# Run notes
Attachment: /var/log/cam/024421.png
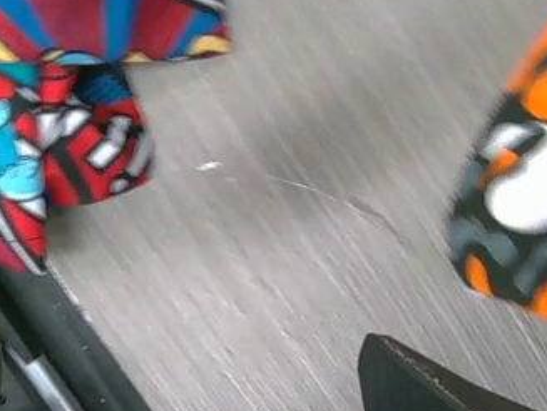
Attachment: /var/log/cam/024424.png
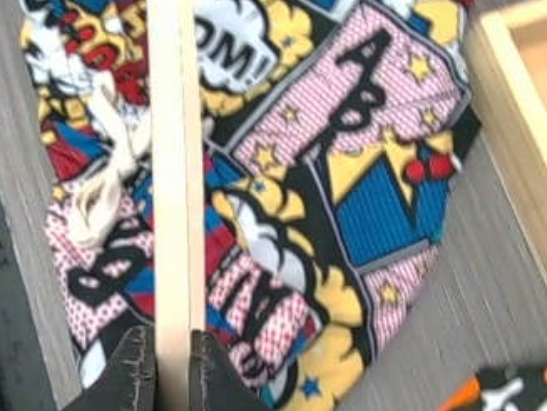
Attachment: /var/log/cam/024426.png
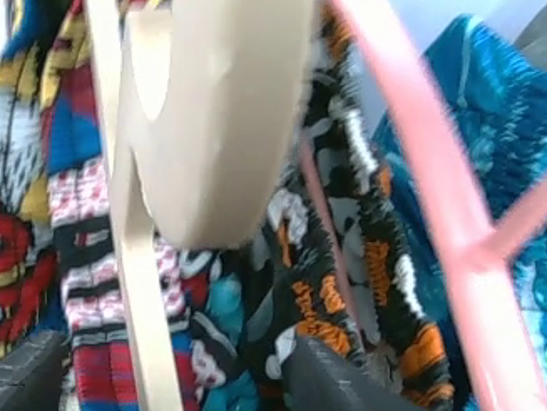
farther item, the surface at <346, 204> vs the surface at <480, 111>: The surface at <480, 111>.
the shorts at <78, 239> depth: 19.8 centimetres.
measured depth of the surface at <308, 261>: 20.1 centimetres.
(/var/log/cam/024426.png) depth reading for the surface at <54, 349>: 13.0 centimetres.
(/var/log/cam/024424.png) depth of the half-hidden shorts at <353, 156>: 43.8 centimetres.
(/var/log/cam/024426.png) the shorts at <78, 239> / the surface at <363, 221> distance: 8.8 centimetres.
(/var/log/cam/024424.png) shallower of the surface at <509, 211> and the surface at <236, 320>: The surface at <236, 320>.
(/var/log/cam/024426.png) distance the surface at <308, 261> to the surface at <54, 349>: 9.2 centimetres.
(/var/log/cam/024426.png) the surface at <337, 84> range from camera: 21.3 centimetres.
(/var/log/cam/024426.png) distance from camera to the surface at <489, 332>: 11.2 centimetres.
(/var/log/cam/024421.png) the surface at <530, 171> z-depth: 29.7 centimetres.
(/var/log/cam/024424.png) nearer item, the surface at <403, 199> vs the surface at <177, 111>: The surface at <177, 111>.
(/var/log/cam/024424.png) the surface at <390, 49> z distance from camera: 44.6 centimetres.
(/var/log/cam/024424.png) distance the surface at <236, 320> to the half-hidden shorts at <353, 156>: 13.4 centimetres.
